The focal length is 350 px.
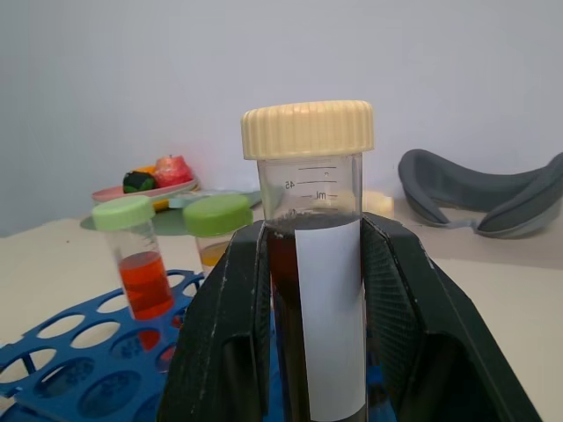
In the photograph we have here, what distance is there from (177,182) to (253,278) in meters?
0.684

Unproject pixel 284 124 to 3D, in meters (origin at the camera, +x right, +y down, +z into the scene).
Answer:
(0.002, -0.019, 0.079)

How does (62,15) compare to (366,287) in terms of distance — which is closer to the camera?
(366,287)

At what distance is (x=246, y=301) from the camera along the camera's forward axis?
6.2 centimetres

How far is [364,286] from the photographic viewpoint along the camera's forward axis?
92mm

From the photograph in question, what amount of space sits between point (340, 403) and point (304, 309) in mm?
29

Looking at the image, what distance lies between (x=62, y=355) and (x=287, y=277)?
166mm

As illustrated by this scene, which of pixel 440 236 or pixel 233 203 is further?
pixel 440 236

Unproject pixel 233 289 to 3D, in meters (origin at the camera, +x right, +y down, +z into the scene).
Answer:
(-0.008, 0.015, 0.065)

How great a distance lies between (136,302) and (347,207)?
168 millimetres

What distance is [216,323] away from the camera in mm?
59

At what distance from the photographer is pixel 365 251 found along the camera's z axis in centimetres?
9.0

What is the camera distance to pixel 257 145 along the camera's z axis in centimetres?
8.3

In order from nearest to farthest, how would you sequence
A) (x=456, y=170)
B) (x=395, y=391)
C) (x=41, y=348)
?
1. (x=395, y=391)
2. (x=41, y=348)
3. (x=456, y=170)

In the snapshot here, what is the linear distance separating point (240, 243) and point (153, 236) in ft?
0.463

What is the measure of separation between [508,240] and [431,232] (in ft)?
0.254

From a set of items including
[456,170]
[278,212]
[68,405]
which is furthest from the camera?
[456,170]

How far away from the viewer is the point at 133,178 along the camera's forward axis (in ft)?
2.211

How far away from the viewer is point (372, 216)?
94 mm

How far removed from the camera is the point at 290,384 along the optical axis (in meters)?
0.095

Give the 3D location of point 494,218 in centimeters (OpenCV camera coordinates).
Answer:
(22.7, 1.1, 35.7)

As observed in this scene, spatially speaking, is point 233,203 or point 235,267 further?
point 233,203

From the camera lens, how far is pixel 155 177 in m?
0.712
